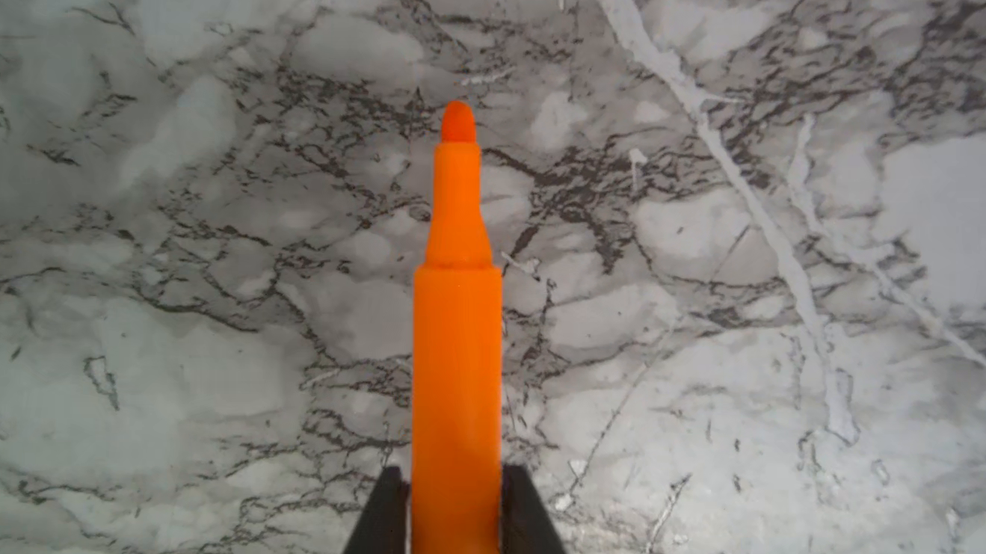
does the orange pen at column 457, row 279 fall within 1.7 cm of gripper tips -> no
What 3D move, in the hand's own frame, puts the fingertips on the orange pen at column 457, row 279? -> 0.2 cm to the right, 4.0 cm up, 0.6 cm forward
